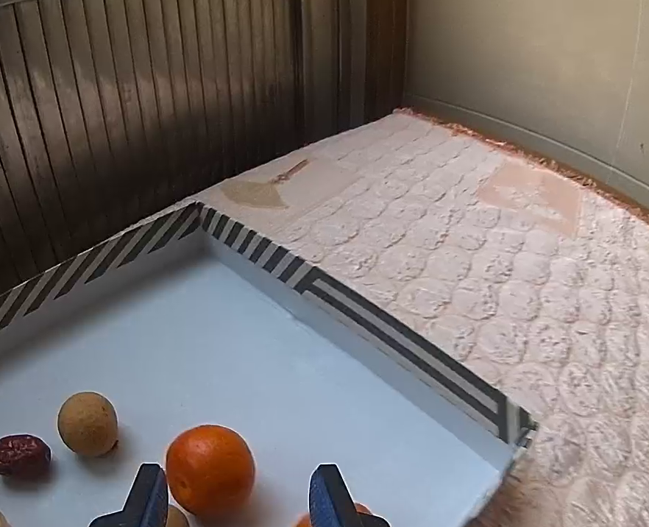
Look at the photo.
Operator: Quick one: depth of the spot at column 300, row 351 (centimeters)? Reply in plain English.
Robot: Depth: 22.3 cm.
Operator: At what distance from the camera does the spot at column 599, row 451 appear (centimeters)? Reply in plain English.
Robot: 18.9 cm from the camera.
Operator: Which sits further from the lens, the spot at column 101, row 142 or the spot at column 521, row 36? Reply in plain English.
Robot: I think the spot at column 521, row 36.
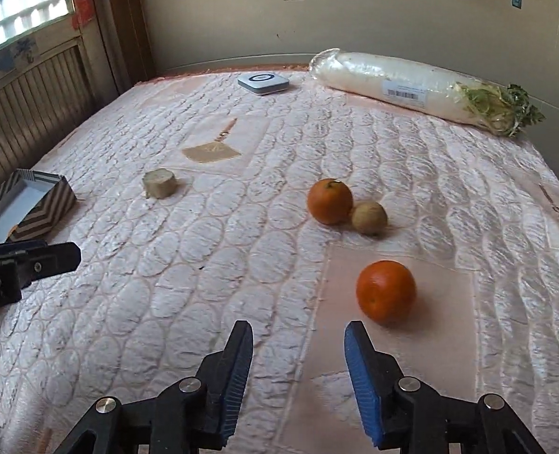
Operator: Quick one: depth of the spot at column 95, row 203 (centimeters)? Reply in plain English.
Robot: Depth: 26.9 cm.
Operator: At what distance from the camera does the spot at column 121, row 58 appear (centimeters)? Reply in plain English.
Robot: 65.6 cm from the camera.
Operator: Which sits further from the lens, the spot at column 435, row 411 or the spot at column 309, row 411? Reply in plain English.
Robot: I think the spot at column 309, row 411.
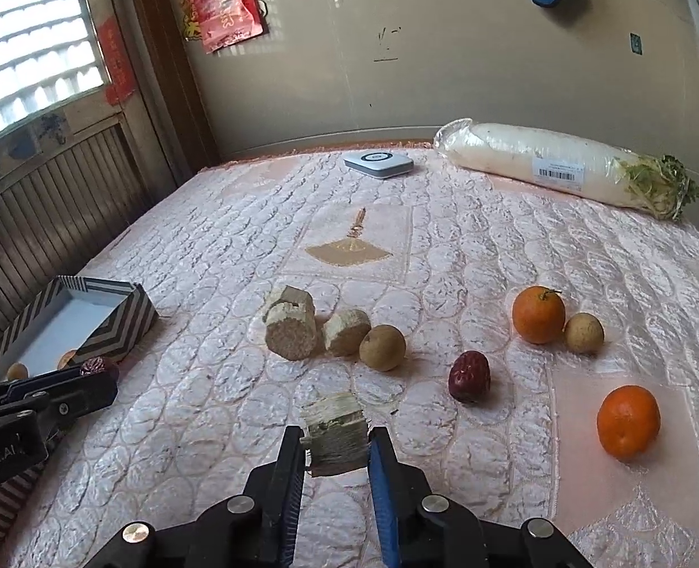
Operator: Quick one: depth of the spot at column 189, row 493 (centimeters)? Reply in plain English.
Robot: Depth: 13.6 cm.
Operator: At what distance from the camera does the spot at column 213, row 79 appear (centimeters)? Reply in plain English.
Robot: 71.6 cm from the camera.
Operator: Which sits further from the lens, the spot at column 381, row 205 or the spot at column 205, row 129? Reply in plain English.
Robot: I think the spot at column 205, row 129.
